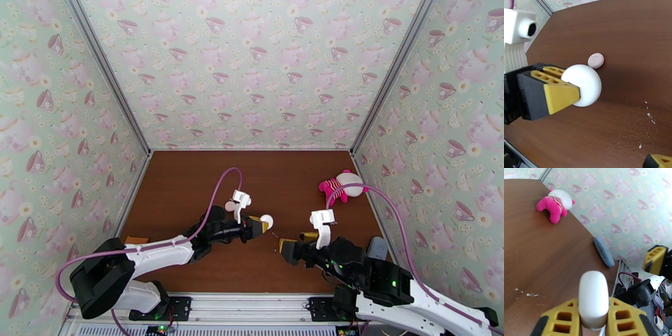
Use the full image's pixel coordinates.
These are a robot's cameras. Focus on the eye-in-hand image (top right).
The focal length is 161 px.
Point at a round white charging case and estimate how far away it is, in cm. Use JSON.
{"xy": [584, 83], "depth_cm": 17.7}
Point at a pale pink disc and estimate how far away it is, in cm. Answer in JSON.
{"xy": [595, 60], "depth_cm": 44.8}
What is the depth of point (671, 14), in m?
0.402
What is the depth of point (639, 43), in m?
0.418
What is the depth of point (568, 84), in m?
0.179
